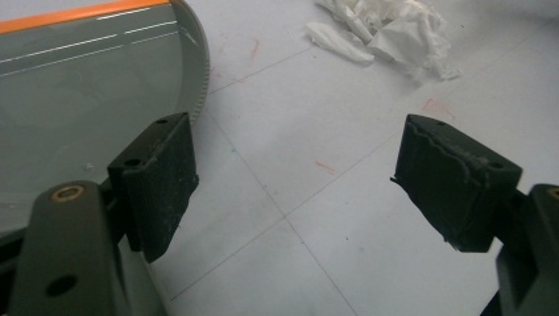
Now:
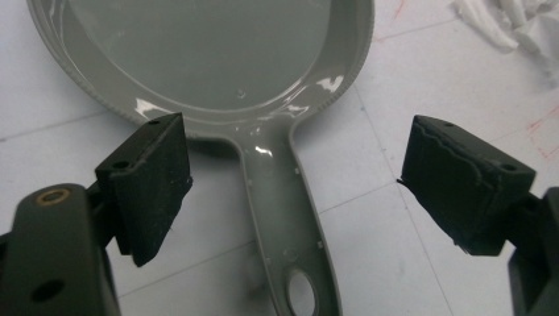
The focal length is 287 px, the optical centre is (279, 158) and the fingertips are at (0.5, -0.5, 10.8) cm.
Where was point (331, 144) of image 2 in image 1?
[203, 195]
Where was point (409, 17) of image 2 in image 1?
[266, 54]
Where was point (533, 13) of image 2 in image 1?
[375, 29]
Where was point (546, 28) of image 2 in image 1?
[390, 39]
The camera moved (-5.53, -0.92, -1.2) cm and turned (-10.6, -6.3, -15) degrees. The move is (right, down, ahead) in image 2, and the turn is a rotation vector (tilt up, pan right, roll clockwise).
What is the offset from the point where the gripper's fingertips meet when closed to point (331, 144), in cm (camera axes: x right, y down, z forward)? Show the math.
Same point in image 1: (203, 195)
Lens distortion: small
Corrected for the turn = (203, 195) rotated by (10.6, 6.3, 15) degrees = (236, 126)
Shift in x = 236 - 331 = -95 px
Pixels from centre = 236 - 279 = -43 px
Depth = (focal length * move right - pixels from centre * move ahead) / shift = (287 * (-5.53) - (-43) * (-1.2)) / (-95) = (-1587.11 - 51.6) / (-95) = -1638.71 / (-95) = 17.2 cm
Right of the camera = (x - centre x) * depth / focal length = (331 - 279) * 17.2 / 287 = 3.1 cm
Down from the camera = (y - centre y) * depth / focal length = (144 - 158) * 17.2 / 287 = -0.8 cm
From the fingertips = (right, down, depth) - fingertips = (3.1, -0.8, 17.2) - (0.5, -0.5, 10.8) = (2.6, -0.3, 6.4) cm
Between the fingers? no
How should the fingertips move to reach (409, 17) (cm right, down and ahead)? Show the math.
Same point in image 1: (266, 54)
Lens distortion: small
Corrected for the turn = (266, 54) rotated by (10.6, 6.3, 15) degrees = (335, -7)
Shift in x = 335 - 409 = -74 px
Pixels from centre = 335 - 279 = 56 px
Depth = (focal length * move right - pixels from centre * move ahead) / shift = (287 * (-5.53) - 56 * (-1.2)) / (-74) = (-1587.11 - (-67.2)) / (-74) = -1519.91 / (-74) = 20.5 cm
Right of the camera ~ 9.4 cm
Down from the camera ~ -10.2 cm
From the fingertips = (right, down, depth) - fingertips = (9.4, -10.2, 20.5) - (0.5, -0.5, 10.8) = (8.9, -9.7, 9.7) cm
Between the fingers? no
